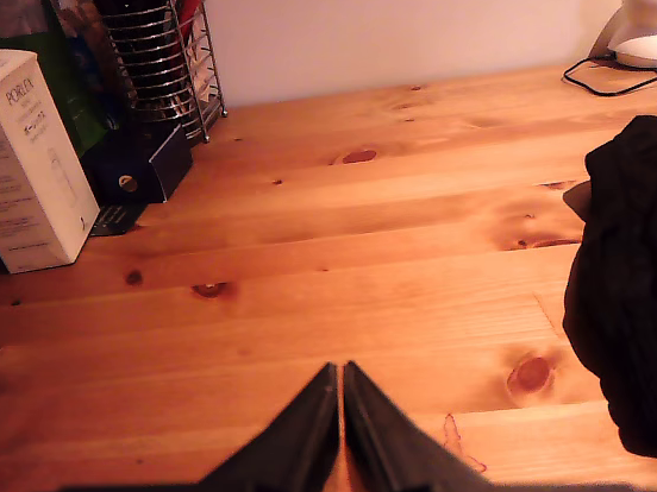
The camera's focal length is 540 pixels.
how far away is point (82,465) from the camera in this shot
Tell me briefly. -> Looks like 29.0 centimeters.
What's the depth of point (149,453) in this frame? Tell me briefly. -> 29.0 centimeters.
How far is point (273,187) from me, looking through this camera? Tell me briefly. -> Around 55.0 centimeters.
